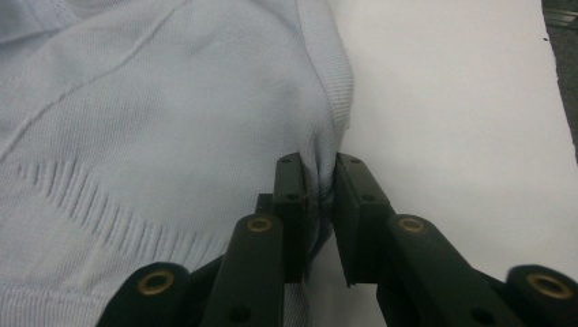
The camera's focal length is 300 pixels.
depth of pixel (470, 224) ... 5.4 inches
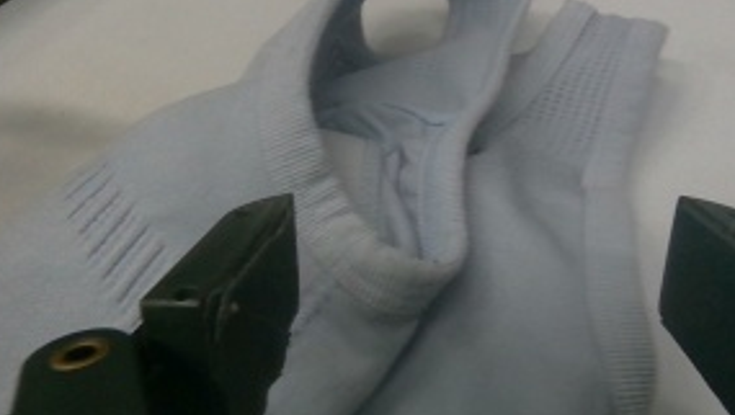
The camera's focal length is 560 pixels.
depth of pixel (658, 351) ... 6.3 inches
